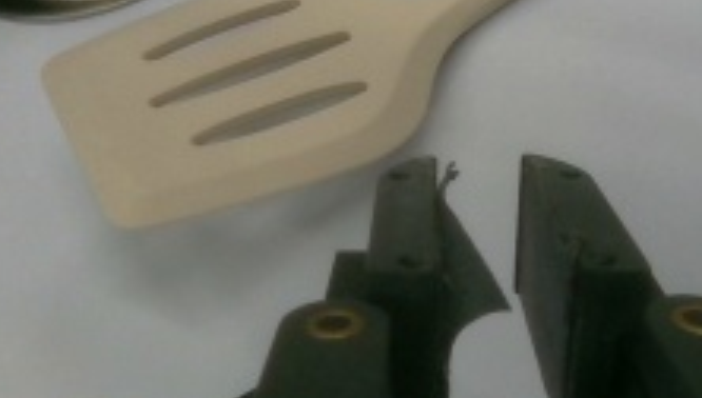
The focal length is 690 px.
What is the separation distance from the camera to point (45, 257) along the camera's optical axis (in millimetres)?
223

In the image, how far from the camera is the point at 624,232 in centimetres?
8.2

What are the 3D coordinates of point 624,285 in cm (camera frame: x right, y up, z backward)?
(3.0, -1.0, -7.4)

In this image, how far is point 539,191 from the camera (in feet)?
0.306

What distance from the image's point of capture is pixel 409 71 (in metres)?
0.197

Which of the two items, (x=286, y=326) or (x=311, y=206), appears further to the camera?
(x=311, y=206)

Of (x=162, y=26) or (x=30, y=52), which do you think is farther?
(x=30, y=52)

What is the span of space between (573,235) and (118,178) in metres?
0.129

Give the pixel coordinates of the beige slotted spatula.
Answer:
(270,99)

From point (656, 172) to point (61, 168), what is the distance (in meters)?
0.186

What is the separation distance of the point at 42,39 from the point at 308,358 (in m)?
0.230

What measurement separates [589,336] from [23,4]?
0.252 metres

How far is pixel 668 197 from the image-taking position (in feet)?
0.603

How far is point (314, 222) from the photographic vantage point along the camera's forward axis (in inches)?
8.10

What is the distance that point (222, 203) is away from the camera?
0.574ft

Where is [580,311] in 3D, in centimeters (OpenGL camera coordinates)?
(2.6, -1.2, -7.5)

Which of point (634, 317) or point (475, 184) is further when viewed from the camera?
point (475, 184)

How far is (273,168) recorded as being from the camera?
0.179m
